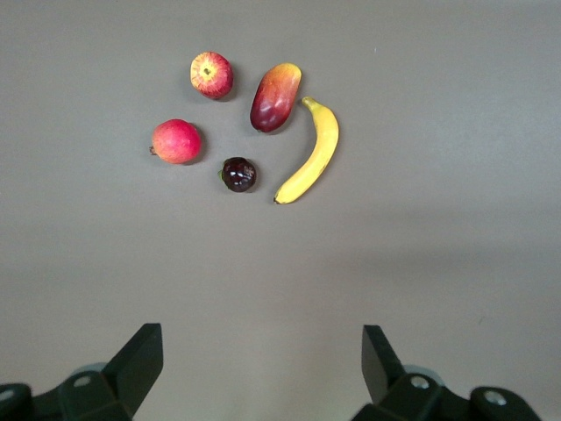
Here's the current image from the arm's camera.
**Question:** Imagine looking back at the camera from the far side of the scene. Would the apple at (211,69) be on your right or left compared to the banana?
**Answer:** right

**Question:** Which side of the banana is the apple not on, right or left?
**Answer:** right

